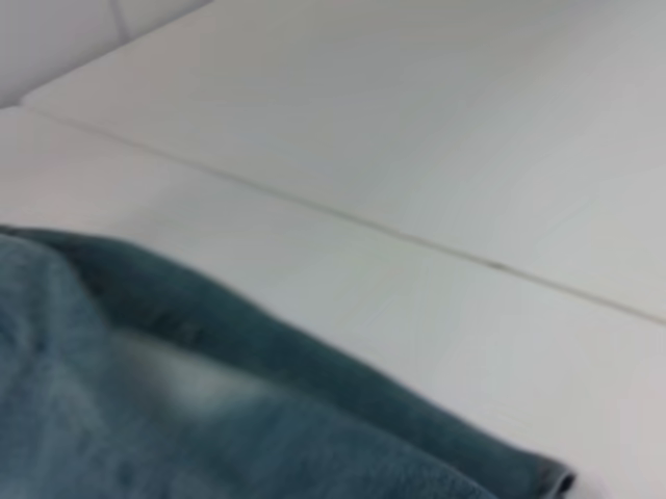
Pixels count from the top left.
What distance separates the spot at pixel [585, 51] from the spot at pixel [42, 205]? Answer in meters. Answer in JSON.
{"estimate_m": 0.588}
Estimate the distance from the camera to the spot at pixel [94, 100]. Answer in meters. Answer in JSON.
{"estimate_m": 0.784}
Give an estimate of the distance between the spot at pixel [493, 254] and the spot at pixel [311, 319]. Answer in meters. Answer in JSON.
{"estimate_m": 0.141}
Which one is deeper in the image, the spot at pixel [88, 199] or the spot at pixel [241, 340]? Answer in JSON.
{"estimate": "spot at pixel [88, 199]"}
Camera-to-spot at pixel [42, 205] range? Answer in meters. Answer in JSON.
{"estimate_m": 0.602}
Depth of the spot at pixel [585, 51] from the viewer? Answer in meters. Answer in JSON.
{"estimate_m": 0.702}
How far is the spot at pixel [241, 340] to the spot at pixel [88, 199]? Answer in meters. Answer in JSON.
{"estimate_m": 0.287}
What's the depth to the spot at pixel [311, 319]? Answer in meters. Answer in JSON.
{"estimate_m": 0.425}
